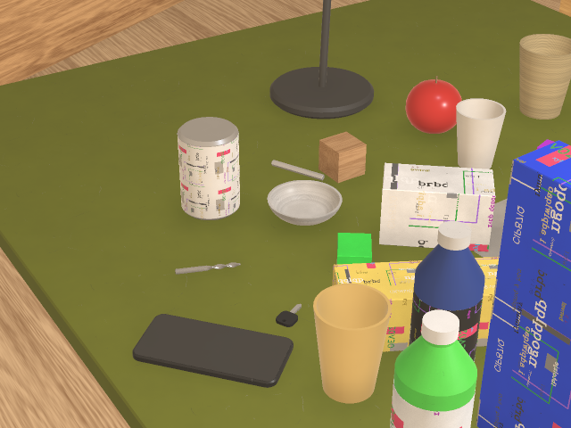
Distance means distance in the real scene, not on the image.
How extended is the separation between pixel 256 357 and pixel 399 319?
5.87 inches

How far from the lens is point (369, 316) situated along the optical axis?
0.99 m

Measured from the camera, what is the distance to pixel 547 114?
59.13 inches

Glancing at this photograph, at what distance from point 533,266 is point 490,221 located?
360mm

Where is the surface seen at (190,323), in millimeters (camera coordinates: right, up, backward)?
(-100, -115, -1079)

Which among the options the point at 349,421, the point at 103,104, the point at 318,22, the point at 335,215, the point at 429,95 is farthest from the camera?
the point at 318,22

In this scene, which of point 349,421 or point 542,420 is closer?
point 542,420

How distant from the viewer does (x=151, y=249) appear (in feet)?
3.98

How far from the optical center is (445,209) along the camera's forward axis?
1185 millimetres

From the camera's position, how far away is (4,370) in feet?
7.88

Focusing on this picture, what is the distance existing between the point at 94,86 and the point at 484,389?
0.90 metres

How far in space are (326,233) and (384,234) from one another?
0.240 ft

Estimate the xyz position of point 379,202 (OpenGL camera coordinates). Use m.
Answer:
(0.120, 0.014, -1.304)

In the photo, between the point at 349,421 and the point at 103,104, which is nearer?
the point at 349,421

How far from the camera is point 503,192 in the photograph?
1.33 metres

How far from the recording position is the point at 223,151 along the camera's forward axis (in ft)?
4.00

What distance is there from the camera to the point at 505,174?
1368mm
